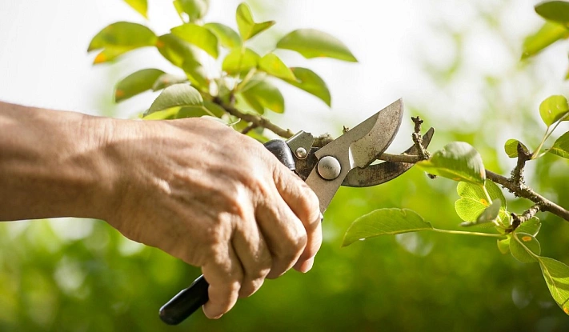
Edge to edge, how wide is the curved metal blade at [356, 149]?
~1.0 inches
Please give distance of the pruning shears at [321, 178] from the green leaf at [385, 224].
~2.7 inches
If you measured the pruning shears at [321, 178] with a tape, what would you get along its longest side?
~8.2 inches
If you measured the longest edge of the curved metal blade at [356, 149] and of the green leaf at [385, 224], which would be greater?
the curved metal blade
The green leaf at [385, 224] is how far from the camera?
~20.4 inches
